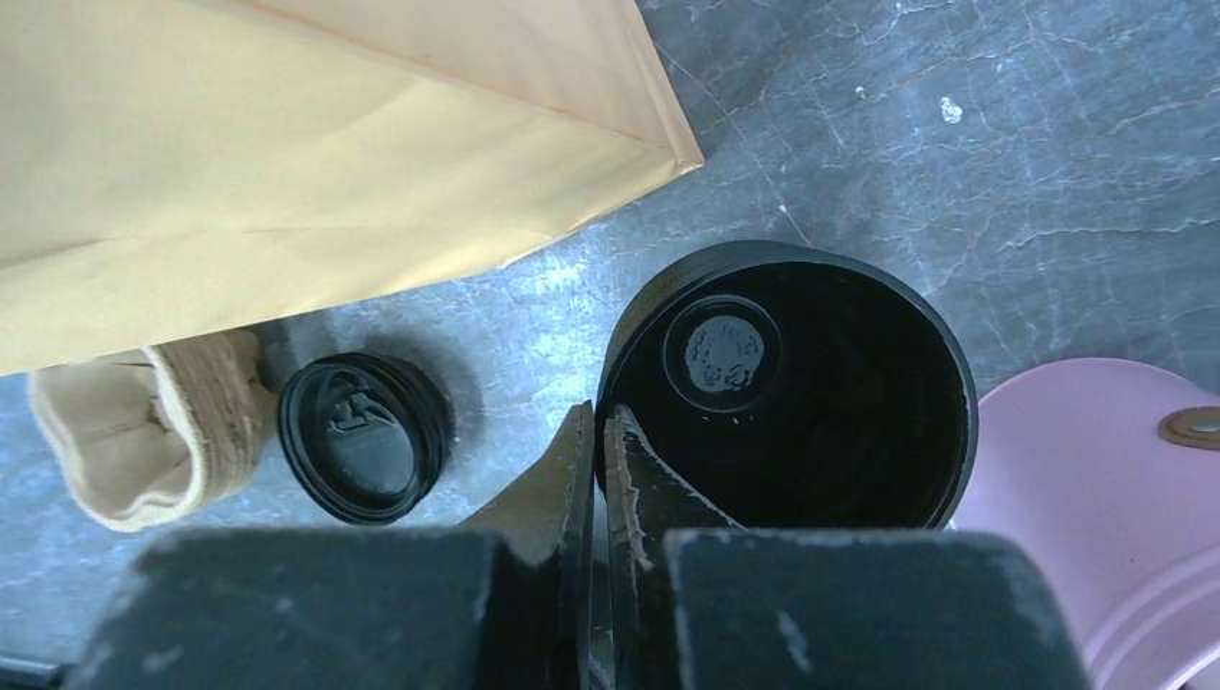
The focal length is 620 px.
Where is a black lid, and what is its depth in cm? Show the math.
Pixel: (366, 434)
Edges: (302, 370), (425, 493)
Size in the image = √((425 - 302)² + (493 - 370)²) = 174 px
Real size ≈ 9.1 cm
Depth = focal length · real size / size in the image = 620 · 9.1 / 174 = 32.4 cm
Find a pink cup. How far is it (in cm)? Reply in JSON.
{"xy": [1095, 480], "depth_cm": 17.4}
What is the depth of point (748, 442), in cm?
20.9
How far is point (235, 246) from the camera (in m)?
0.111
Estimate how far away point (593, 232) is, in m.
0.292
